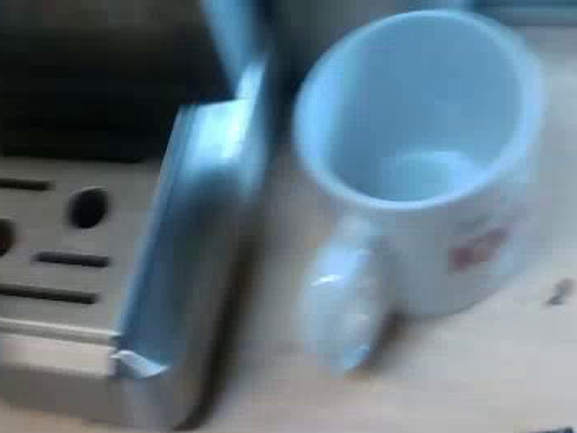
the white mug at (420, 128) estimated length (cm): 11.9
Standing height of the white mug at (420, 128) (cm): 9.5
